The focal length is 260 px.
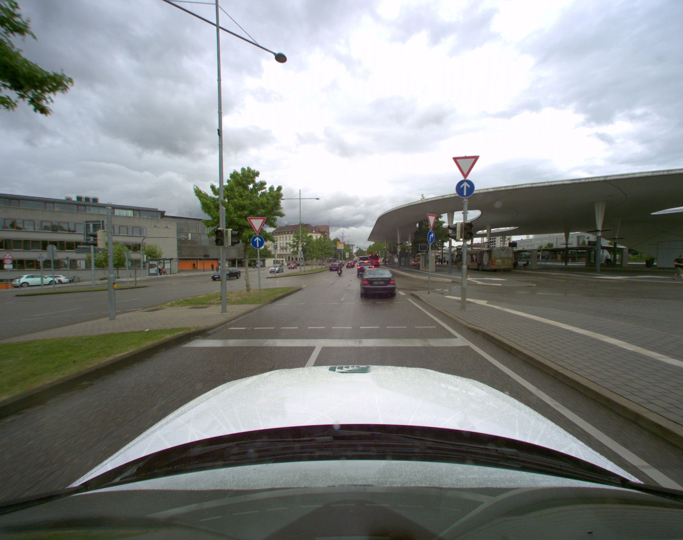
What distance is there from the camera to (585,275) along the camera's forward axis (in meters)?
21.7

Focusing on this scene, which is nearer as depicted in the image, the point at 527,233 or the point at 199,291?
the point at 199,291

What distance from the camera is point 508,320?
6212 millimetres

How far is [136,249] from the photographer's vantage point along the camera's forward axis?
5074 cm

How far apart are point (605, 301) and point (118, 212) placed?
228 ft

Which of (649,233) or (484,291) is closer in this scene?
(484,291)

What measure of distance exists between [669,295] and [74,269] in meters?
71.3

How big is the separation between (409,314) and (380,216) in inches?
1199

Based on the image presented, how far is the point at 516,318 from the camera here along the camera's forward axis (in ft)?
20.8

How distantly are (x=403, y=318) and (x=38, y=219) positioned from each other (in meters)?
65.3

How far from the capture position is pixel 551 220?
3717 centimetres

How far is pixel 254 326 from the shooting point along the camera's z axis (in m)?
6.65

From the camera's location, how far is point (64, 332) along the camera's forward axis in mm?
6631

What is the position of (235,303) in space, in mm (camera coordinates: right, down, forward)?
(-4651, 1459, 10745)

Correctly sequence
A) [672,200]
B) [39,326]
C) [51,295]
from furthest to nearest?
[672,200] → [51,295] → [39,326]

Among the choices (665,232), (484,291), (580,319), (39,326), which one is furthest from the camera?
(665,232)

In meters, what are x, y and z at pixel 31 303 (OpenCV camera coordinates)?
(-15.83, 1.76, 12.85)

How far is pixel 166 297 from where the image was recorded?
573 inches

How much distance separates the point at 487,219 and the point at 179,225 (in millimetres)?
70190

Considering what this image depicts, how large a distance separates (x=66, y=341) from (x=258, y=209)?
9015 millimetres

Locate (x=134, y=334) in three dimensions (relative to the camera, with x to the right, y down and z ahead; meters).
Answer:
(-4.84, 1.49, 5.84)

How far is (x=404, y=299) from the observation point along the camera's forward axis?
431 inches

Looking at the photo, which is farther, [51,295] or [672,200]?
[672,200]
